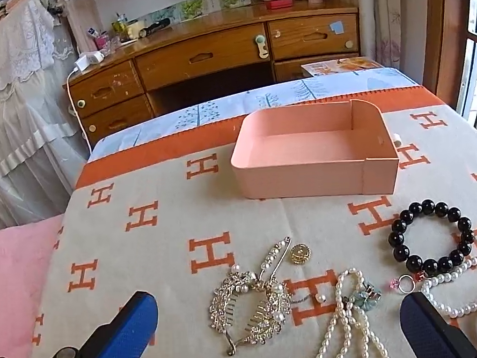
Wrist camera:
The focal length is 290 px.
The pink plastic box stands 4.7 cm high.
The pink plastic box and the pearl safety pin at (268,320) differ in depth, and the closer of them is the pearl safety pin.
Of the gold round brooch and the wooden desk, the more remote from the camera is the wooden desk.
